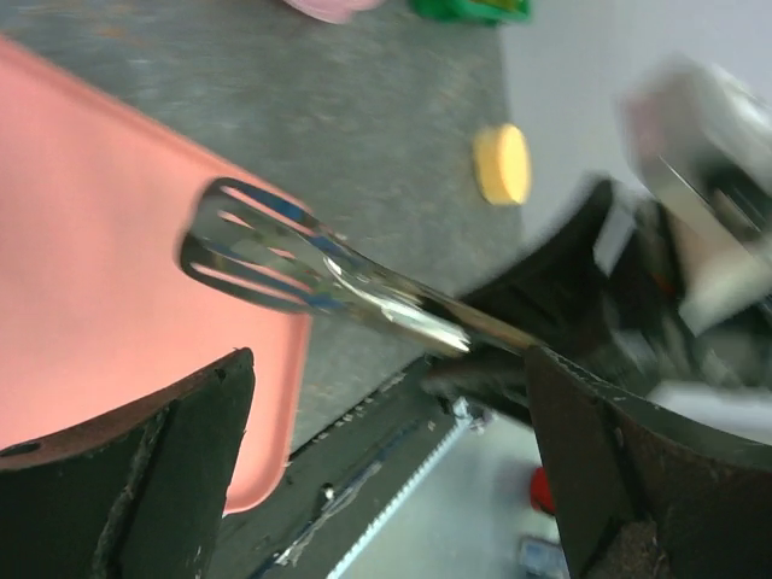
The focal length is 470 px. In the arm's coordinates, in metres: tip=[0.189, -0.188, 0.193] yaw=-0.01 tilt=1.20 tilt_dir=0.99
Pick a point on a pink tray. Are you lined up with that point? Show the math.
Pink tray: pixel (105, 325)
Going straight down, the gripper lands at: (114, 335)
Gap right in the image ~ -0.005 m
Gap up in the image ~ 0.006 m
Image right, in the arm's axes = (cos(yaw), sin(yaw)) = (cos(-0.01), sin(-0.01)) = (1.000, -0.010)
Image up, in the arm's axes = (-sin(yaw), cos(yaw)) = (0.010, 1.000)
Move = gap right * image right + gap up * image up = -0.005 * (1.000, -0.010) + 0.006 * (0.010, 1.000) = (-0.005, 0.006) m
New position = tip + move = (0.189, -0.188) + (-0.005, 0.006) = (0.184, -0.182) m
Distance to move = sqrt((-0.005)**2 + 0.006**2) = 0.008 m
Lined up (within 0.02 m)? 0.008 < 0.02, so yes
